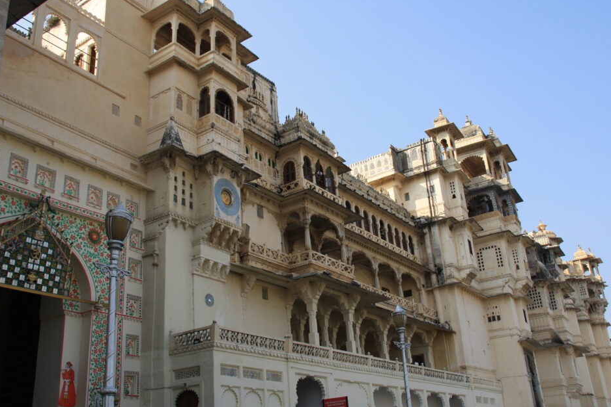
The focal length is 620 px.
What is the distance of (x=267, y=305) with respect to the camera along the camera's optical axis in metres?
25.2

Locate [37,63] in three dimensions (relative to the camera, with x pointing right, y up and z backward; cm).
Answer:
(-839, 439, -1957)

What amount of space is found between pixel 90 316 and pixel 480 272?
31825 millimetres

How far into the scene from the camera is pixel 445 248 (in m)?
40.2

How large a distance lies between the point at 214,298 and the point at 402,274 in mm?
18708

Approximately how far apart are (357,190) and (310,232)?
663 centimetres

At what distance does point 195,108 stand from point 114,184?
4.90m

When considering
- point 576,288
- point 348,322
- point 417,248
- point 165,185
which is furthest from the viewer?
point 576,288

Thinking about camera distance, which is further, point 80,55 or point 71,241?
point 80,55

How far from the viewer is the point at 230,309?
2281cm

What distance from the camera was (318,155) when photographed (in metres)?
29.4

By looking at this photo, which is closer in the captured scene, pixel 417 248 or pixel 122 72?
pixel 122 72

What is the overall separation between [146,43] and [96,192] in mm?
7411

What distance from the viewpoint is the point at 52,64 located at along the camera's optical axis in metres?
20.1

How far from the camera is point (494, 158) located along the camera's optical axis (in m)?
51.2

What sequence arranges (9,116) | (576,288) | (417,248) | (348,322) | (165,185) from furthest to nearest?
(576,288), (417,248), (348,322), (165,185), (9,116)

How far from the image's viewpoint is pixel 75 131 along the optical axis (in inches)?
790

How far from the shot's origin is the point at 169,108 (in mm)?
22887

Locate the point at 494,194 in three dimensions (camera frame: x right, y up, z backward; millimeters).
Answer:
(14129, 707, -46559)

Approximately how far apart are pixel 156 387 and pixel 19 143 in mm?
8351

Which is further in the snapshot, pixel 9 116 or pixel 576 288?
pixel 576 288

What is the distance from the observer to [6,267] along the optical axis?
16731 millimetres

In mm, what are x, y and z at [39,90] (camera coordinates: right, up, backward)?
(-8255, 3526, -19389)
